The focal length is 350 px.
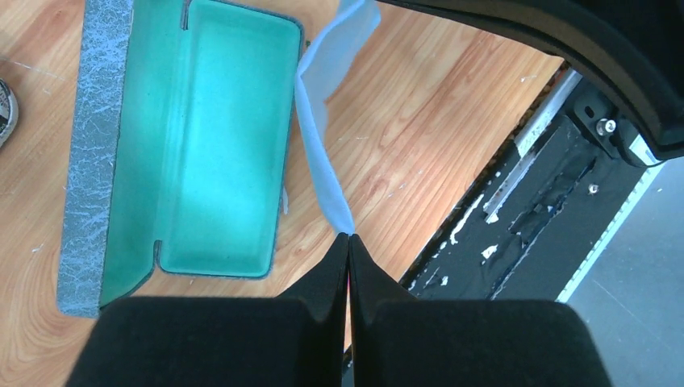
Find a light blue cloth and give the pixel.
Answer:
(321, 104)

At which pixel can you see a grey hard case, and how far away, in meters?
(210, 137), 0.208 meters

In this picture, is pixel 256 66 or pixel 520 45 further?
pixel 520 45

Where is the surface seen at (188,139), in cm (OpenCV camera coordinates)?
(-9.4, -3.4, 20.3)

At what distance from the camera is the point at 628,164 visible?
0.974ft

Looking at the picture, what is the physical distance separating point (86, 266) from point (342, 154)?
0.154 m

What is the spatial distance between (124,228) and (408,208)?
176 mm

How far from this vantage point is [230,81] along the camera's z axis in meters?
0.208

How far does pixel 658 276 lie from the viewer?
1.056ft

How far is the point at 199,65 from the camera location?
0.200 m

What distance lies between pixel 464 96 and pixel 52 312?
303 mm

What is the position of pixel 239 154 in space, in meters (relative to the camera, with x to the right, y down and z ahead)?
(-0.066, -0.026, 0.213)

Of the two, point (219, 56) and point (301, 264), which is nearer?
point (219, 56)

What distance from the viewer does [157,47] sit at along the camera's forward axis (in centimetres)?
16.5

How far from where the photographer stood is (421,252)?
0.264 meters

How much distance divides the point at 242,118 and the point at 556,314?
20.6cm

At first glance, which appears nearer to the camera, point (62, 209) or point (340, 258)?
point (340, 258)

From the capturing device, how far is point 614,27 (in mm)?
67

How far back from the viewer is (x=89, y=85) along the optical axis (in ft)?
0.419
